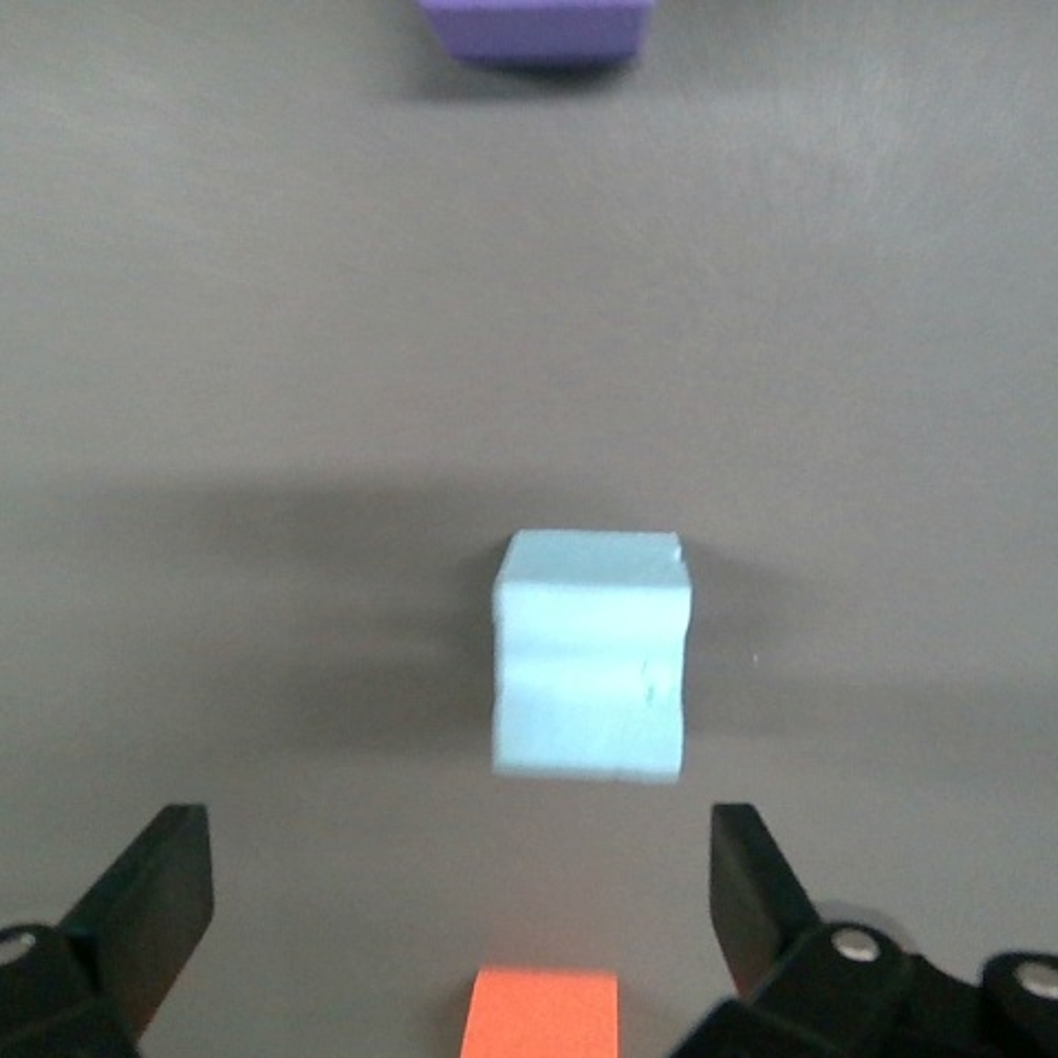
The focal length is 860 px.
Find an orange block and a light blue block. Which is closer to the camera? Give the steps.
Orange block: pixel (525, 1012), depth ≈ 34.1 cm
Light blue block: pixel (589, 605), depth ≈ 25.0 cm
Comparison: 25.0 < 34.1
Closer: light blue block
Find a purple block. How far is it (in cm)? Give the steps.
Pixel: (481, 31)
Edges: (435, 33), (644, 33)
Size in the image = 644 - 435 = 209 px
True size ≈ 6.1 cm
Distance = focal length · true size / size in the image = 860 · 6.1 / 209 = 25.1 cm
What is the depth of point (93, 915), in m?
0.12
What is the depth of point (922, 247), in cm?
27.3
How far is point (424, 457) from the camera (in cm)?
30.9
